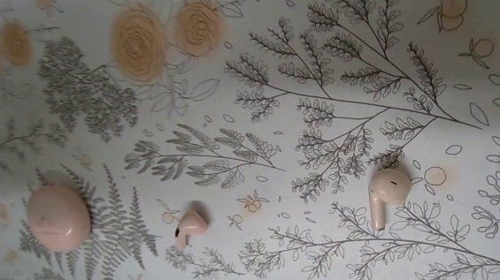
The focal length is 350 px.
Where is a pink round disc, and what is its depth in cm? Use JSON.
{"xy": [57, 218], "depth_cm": 23.4}
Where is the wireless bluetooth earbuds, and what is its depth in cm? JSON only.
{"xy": [386, 193], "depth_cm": 15.3}
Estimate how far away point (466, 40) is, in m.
0.136
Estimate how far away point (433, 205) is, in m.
0.158
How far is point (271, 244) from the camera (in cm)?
19.8
